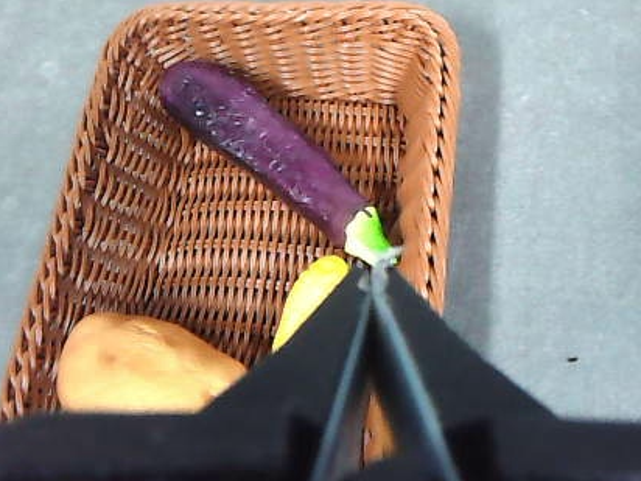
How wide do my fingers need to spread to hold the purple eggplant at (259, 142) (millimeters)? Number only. 31
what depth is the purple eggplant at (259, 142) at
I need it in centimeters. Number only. 36.5
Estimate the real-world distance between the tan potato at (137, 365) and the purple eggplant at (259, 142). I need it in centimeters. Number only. 12.1
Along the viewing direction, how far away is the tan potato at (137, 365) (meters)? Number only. 0.304
